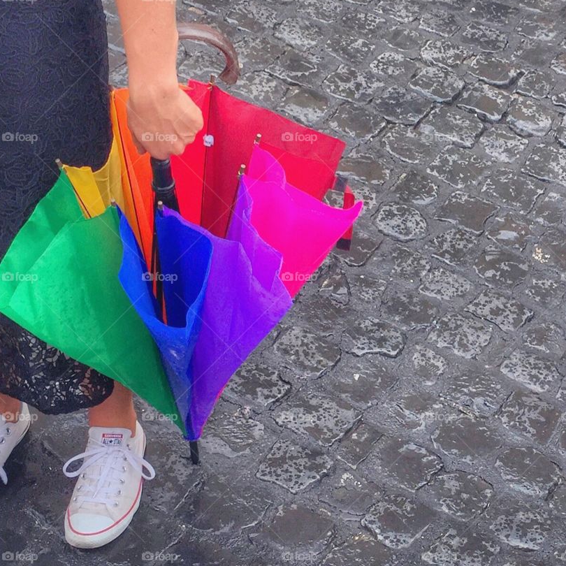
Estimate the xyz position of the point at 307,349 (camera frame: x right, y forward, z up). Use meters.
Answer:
(0.09, 3.42, -0.24)

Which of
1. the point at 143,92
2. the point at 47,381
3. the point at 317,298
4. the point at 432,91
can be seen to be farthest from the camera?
the point at 432,91

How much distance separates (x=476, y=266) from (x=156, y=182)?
1.78 metres

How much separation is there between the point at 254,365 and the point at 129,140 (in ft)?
3.78

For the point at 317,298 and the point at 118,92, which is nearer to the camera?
the point at 118,92

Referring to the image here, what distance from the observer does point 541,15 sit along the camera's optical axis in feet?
15.9

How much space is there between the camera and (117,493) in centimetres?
285

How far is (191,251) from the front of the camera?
7.41ft

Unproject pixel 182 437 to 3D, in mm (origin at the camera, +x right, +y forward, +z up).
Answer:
(-335, 3137, -513)

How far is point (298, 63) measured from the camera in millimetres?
4522

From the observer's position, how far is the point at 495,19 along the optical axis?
484cm

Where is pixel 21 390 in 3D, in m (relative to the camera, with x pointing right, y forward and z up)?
(-0.74, 2.67, -0.30)

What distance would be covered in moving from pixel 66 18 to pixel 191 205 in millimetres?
662

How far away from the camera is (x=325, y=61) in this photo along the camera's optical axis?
14.9 ft

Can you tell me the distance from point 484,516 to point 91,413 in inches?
49.4

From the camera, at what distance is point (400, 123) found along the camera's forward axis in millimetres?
4278

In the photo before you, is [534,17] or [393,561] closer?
[393,561]

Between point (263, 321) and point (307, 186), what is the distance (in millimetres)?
529

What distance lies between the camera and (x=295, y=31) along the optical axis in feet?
15.4

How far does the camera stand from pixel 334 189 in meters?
2.49

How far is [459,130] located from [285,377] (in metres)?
1.59

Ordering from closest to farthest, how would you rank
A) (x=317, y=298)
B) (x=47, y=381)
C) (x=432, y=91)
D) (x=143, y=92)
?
(x=143, y=92)
(x=47, y=381)
(x=317, y=298)
(x=432, y=91)

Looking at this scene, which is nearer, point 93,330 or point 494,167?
point 93,330
